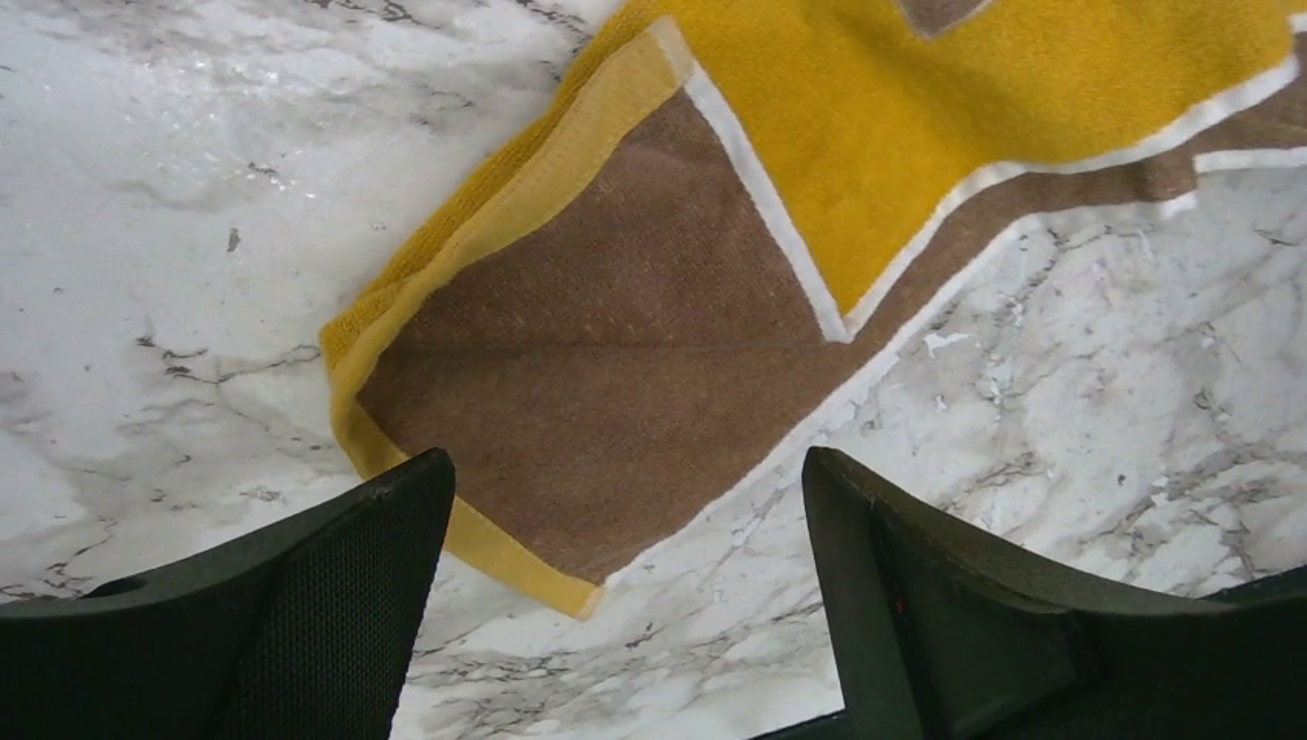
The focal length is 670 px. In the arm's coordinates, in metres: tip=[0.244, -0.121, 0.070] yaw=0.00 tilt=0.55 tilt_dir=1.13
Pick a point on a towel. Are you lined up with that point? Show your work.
Towel: pixel (683, 265)
Where the gripper would land: (585, 373)
Error right in the image ≈ 0.028 m
Error up in the image ≈ 0.032 m
Image right, in the arm's axes = (cos(yaw), sin(yaw)) = (cos(0.00), sin(0.00)) = (1.000, 0.000)
Image up, in the arm's axes = (-sin(yaw), cos(yaw)) = (0.000, 1.000)
Move = error right × image right + error up × image up = 0.028 × (1.000, 0.000) + 0.032 × (0.000, 1.000) = (0.028, 0.032) m
New position = tip + move = (0.244, -0.121) + (0.028, 0.032) = (0.272, -0.089) m
Distance to move = √(0.028² + 0.032²) = 0.043 m
Lined up (within 0.02 m)? 0.043 ≥ 0.02, so no
